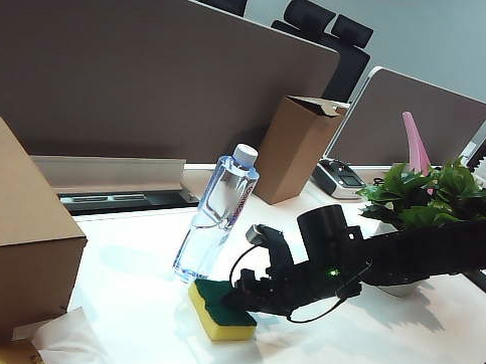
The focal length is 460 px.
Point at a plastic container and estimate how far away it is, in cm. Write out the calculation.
Position in the image: (233, 180)
Opposite edges: (198, 204), (234, 222)
Span in pixels = sqrt((234 - 198)^2 + (222 - 204)^2) = 40 px
Real span: about 5.9 cm
Depth = focal length * real span / span in pixels = 460 * 5.9 / 40 = 67.8 cm
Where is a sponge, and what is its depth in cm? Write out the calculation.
Position in the image: (224, 323)
Opposite edges: (198, 278), (239, 340)
Span in pixels = sqrt((239 - 198)^2 + (340 - 278)^2) = 74 px
Real span: about 11.1 cm
Depth = focal length * real span / span in pixels = 460 * 11.1 / 74 = 69.0 cm
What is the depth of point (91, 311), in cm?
59.6
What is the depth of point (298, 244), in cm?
98.6
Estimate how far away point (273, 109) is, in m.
1.09
